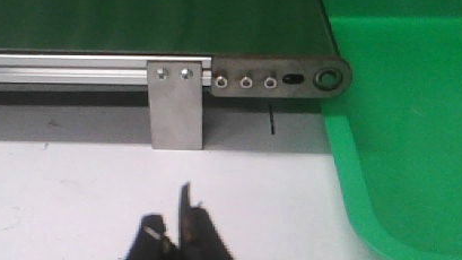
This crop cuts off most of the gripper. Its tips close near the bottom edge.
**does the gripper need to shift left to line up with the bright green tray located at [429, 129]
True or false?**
false

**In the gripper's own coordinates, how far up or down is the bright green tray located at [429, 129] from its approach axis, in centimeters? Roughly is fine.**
8 down

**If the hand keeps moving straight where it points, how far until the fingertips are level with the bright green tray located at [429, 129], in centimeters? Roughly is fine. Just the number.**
25

